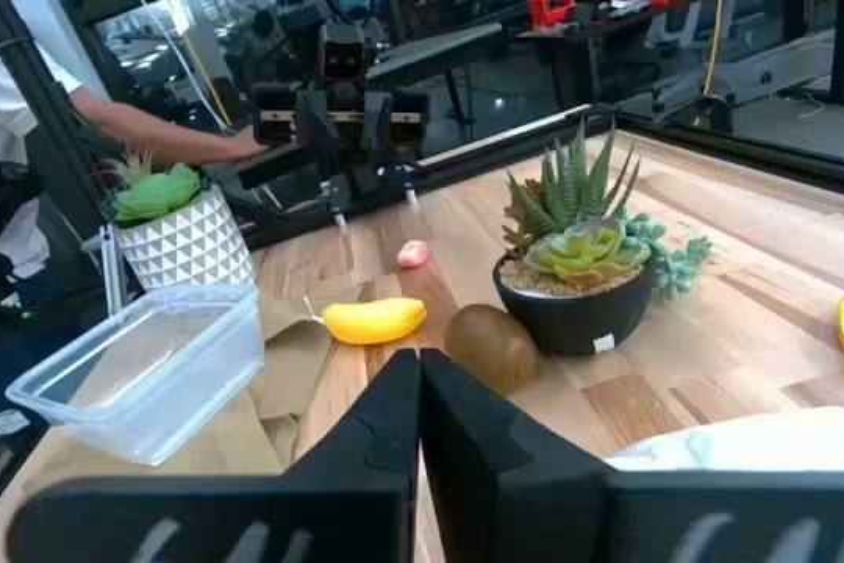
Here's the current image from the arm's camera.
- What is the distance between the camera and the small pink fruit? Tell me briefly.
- Roughly 0.529 metres from the viewpoint.
